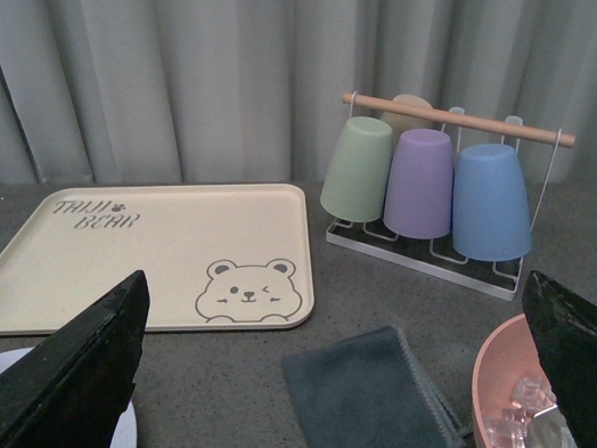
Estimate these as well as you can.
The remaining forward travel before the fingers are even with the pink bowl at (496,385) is 14.5 cm.
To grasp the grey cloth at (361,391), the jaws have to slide right.
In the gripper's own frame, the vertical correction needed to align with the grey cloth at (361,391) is 28.6 cm down.
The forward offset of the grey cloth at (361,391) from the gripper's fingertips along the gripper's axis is 17.2 cm.
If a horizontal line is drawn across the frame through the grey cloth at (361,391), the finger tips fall above it.
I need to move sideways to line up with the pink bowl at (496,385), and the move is 15.0 cm to the right.
